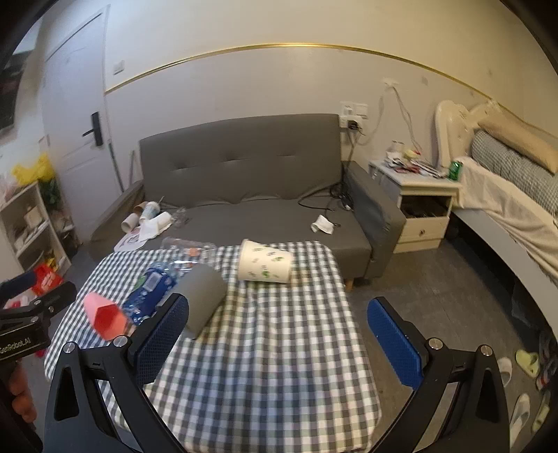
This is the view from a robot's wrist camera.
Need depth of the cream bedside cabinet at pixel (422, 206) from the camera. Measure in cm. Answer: 123.4 centimeters.
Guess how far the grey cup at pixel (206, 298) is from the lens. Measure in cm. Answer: 28.7 centimeters.
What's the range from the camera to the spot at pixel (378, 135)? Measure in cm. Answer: 112.4 centimeters.
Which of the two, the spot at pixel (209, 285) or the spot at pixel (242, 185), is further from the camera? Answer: The spot at pixel (242, 185).
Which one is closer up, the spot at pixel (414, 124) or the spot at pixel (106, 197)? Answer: The spot at pixel (414, 124).
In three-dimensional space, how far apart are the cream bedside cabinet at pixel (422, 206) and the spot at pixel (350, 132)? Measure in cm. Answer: 71.2 centimeters.
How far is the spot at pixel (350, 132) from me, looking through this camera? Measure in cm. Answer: 108.1 centimeters.
